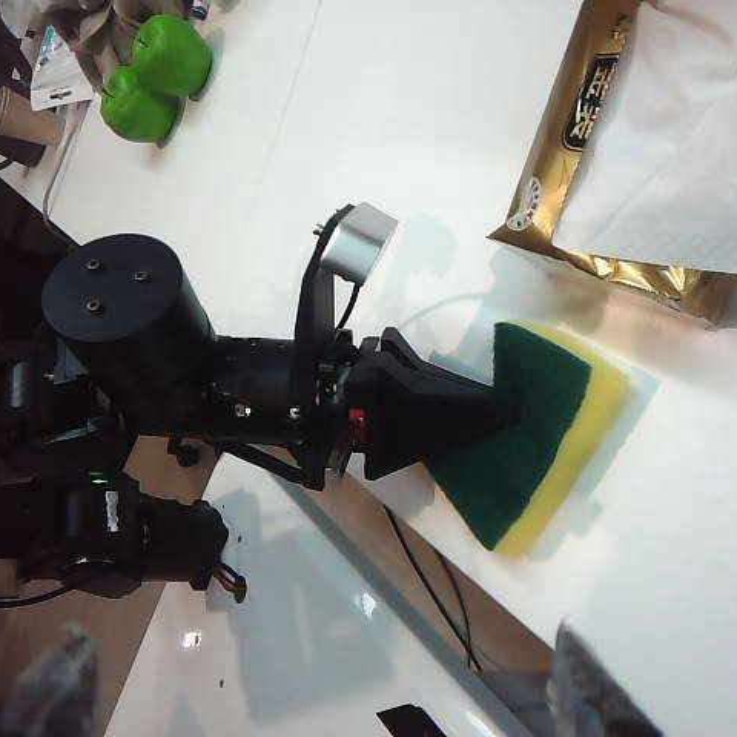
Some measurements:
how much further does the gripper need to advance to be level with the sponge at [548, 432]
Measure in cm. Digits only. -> 19.7
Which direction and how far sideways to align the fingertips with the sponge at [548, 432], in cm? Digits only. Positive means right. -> 7.6
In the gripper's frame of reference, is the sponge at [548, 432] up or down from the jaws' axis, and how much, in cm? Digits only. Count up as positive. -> -11.2
